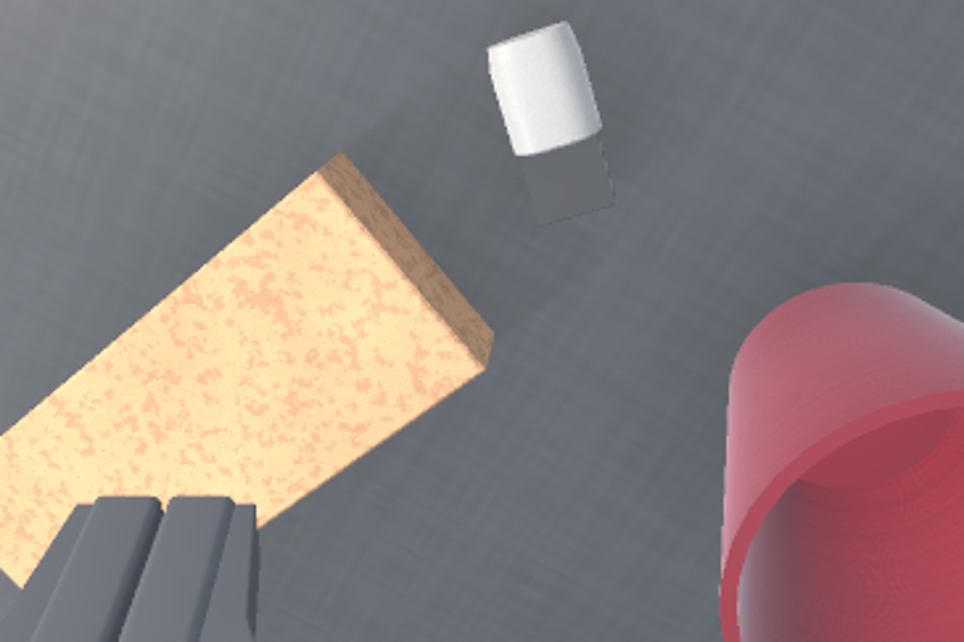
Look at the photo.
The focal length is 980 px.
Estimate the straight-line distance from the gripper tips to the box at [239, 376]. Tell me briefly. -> Close to 115 millimeters.
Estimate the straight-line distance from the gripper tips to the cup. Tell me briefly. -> Close to 179 millimeters.
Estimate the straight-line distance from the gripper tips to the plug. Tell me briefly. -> Close to 128 millimeters.
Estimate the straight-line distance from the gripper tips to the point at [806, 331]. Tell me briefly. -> Close to 142 millimeters.
